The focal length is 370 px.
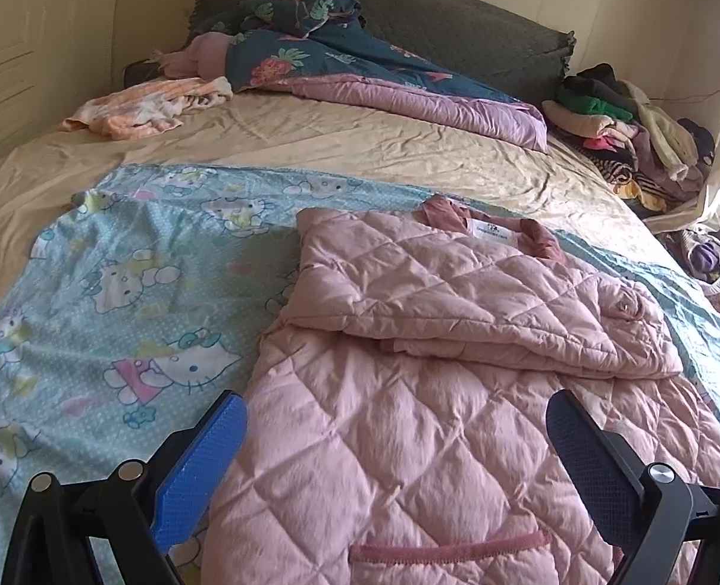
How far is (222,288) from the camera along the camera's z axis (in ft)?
1.268

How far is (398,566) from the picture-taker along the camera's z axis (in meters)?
0.180

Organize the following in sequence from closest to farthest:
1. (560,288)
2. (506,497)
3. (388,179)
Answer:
(506,497), (560,288), (388,179)

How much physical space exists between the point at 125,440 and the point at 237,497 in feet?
0.355

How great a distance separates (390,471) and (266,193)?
1.548 ft

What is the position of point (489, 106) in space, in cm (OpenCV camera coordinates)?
(46.6, -69.5, 117.5)

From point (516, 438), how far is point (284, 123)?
90.2 cm

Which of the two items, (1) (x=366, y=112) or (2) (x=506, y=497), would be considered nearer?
(2) (x=506, y=497)

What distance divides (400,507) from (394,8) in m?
2.119

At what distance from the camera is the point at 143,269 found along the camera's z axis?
1.272 ft

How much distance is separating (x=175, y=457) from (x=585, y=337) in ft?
1.259

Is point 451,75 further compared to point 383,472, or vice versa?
point 451,75

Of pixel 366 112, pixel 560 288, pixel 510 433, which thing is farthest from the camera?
pixel 366 112

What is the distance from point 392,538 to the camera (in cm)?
19.6

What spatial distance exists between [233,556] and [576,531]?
0.800 feet

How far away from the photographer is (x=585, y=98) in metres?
1.430

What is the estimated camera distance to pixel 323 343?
314mm

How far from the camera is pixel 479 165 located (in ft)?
2.974

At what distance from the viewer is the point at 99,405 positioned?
9.53 inches

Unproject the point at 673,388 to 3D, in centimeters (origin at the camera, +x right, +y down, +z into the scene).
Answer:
(40.2, 12.6, 33.4)

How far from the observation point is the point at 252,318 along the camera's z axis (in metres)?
0.356

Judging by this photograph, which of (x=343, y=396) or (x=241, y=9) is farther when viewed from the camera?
(x=241, y=9)

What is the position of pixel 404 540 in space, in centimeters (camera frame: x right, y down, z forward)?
(2.5, 15.9, 19.5)
